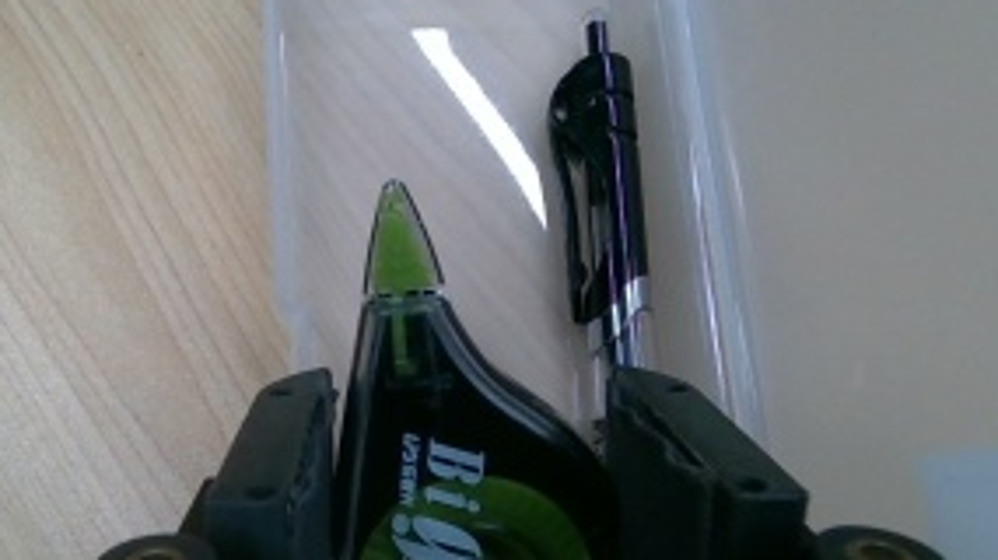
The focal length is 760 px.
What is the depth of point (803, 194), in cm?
15.1
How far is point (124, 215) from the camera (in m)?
0.141
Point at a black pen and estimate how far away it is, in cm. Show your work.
Pixel: (604, 180)
Edges: (566, 196), (640, 190)
Apparent span = sqrt((640 - 566)^2 + (196 - 190)^2) = 74 px
Actual span ≈ 1.3 cm
Distance from the camera = focal length * actual span / apparent span = 760 * 1.3 / 74 = 13.4 cm
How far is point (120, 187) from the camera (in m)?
0.142
